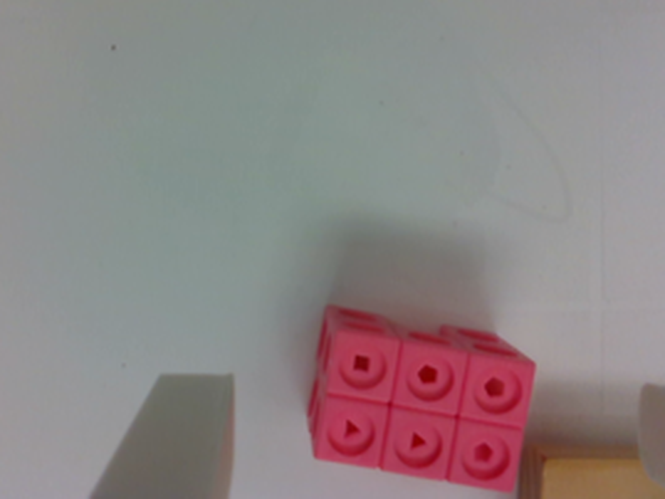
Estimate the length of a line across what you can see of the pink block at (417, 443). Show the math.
Actual span ≈ 1.9 cm
Opposite edges: (386, 438), (451, 450)
Apparent span = sqrt((451 - 386)^2 + (450 - 438)^2) = 66 px
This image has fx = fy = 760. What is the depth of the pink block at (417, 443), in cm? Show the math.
Distance = focal length * actual span / apparent span = 760 * 1.9 / 66 = 21.9 cm
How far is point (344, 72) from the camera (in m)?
0.25
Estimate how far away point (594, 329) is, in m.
0.26
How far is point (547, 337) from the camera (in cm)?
25.7
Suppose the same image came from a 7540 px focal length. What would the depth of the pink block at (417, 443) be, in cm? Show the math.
Distance = focal length * actual span / apparent span = 7540 * 1.9 / 66 = 217.1 cm
